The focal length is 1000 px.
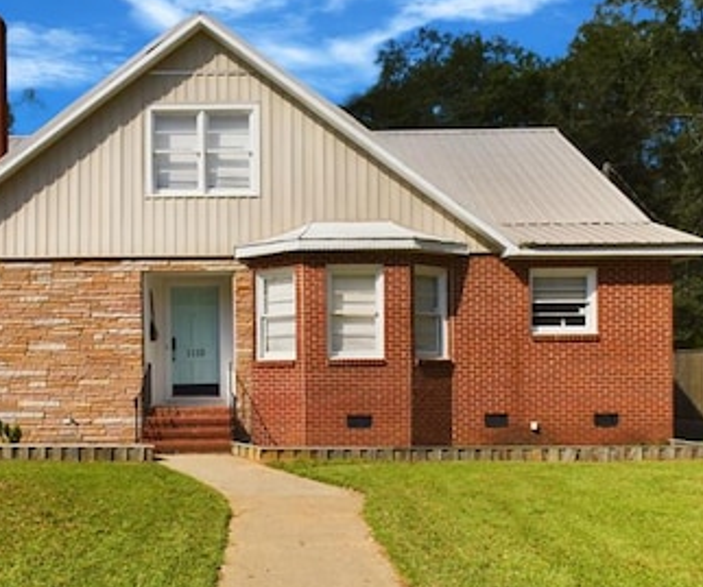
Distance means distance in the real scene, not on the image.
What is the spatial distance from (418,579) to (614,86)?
3119 centimetres

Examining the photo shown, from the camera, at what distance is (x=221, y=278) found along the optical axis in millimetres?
16210

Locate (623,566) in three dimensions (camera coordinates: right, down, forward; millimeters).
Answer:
(1948, 1973, 7534)

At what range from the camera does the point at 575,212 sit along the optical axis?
17.6 metres

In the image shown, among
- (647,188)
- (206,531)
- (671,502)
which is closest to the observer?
(206,531)

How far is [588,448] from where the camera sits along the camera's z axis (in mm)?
14509

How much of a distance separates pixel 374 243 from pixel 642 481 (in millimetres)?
4885

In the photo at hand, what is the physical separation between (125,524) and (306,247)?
659cm

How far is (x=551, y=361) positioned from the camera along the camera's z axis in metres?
16.2

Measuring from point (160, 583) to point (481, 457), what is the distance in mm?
8369

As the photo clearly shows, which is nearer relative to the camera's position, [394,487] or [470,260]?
[394,487]

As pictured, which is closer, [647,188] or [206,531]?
[206,531]

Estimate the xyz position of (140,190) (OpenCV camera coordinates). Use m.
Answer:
(-3.32, -1.62, 15.54)

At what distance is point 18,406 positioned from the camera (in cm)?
1525

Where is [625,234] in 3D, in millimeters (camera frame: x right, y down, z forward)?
(4306, -940, 16440)

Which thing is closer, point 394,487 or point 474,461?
point 394,487

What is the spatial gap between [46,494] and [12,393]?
5.83m

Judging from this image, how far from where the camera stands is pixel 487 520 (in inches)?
366

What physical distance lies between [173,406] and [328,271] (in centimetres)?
347

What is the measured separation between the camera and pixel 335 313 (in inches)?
582

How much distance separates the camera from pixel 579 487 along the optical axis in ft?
37.4

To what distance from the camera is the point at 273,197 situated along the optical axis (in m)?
15.8

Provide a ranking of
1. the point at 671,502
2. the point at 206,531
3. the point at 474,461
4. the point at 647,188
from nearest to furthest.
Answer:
the point at 206,531 → the point at 671,502 → the point at 474,461 → the point at 647,188
